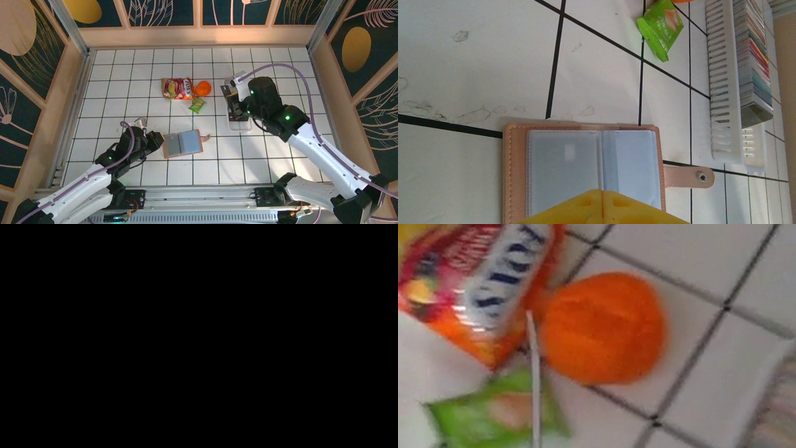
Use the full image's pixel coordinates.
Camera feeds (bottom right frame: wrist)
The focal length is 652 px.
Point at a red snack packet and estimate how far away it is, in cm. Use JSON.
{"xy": [454, 260], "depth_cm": 39.9}
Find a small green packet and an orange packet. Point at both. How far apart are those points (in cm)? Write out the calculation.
Small green packet: at (495, 417), depth ≈ 37.5 cm
Orange packet: at (602, 327), depth ≈ 36.3 cm
Gap across the image ≈ 7.9 cm
Depth gap = 37.5 − 36.3 = 1.2 cm
Distance = √(gap across the image² + depth gap²) = √(7.9² + 1.2²) = 8.0 cm
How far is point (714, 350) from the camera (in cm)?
41.0
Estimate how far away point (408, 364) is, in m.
0.41
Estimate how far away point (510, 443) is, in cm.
37.0
